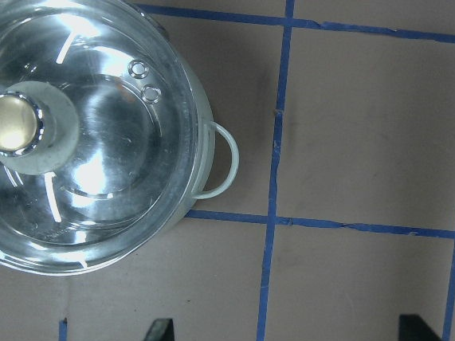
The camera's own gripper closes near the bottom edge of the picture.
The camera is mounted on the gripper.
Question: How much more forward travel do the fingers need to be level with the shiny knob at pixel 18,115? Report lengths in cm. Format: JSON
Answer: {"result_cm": 10.0}

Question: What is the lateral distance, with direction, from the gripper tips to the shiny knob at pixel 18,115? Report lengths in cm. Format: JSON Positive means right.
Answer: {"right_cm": -17.5}

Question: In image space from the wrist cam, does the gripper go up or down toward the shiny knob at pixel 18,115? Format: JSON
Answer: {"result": "up"}

